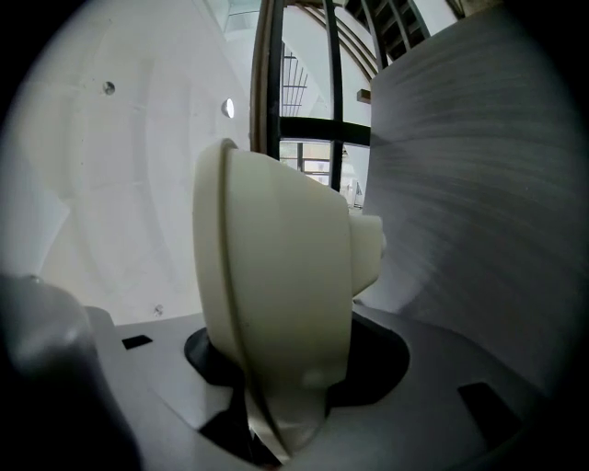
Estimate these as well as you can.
Point column 189, row 218 has a depth from the camera of 3.3 metres.
In this photo, of point column 245, row 137 and point column 178, row 182, the more distant one is point column 245, row 137.
The depth of point column 174, row 258 is 2.8 metres.
